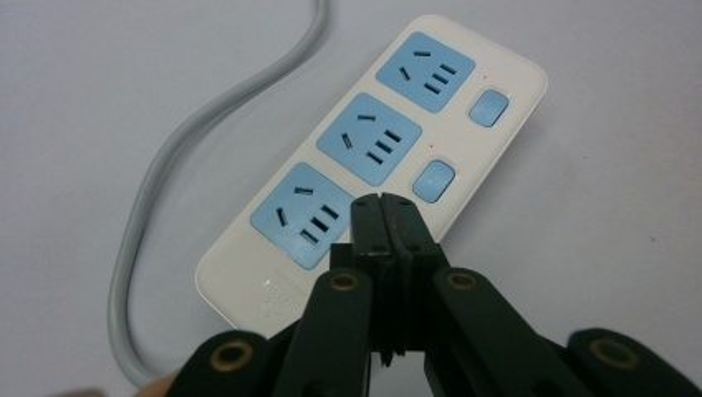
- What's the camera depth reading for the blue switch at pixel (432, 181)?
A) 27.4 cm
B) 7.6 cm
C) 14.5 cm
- C
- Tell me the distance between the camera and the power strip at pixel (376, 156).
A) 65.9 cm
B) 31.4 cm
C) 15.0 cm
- C
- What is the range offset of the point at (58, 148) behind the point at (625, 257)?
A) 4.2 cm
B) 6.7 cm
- A
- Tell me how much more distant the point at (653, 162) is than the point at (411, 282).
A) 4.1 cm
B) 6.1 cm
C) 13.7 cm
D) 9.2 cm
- D
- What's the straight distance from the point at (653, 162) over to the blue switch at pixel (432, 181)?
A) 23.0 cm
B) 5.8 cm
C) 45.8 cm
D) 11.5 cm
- D
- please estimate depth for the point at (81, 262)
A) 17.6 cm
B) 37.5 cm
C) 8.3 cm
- A
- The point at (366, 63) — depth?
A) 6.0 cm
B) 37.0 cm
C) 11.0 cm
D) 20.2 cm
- D
